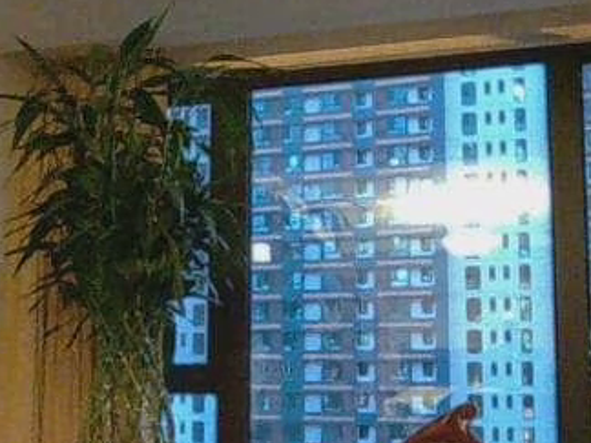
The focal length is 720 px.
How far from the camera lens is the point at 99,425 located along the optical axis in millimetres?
1925

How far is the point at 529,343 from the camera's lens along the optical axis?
246.6 centimetres

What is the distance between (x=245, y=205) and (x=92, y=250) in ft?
2.810

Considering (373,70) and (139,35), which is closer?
(139,35)

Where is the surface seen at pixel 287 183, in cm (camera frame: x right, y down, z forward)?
(-3.2, -13.6, 267.6)

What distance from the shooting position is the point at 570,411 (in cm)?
240.9

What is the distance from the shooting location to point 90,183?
1.895 m

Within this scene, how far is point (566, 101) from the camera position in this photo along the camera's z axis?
100.79 inches

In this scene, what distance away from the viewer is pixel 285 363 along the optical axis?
2581 millimetres

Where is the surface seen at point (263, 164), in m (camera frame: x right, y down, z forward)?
(-0.119, -0.204, 2.698)

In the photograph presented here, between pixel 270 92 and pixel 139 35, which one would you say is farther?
pixel 270 92

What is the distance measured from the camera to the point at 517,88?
2595 millimetres

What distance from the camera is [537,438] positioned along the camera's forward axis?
2.416 meters

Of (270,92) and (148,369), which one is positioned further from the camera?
(270,92)

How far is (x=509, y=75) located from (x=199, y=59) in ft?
3.545

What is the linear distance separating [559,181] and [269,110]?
3.492 feet

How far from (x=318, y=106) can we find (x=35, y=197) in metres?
1.045

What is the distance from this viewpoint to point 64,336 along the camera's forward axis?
2377 mm

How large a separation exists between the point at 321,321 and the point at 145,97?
101.7cm

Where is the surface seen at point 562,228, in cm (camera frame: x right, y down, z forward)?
(92.2, 2.7, 250.1)

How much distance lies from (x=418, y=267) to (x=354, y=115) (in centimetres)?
59.6
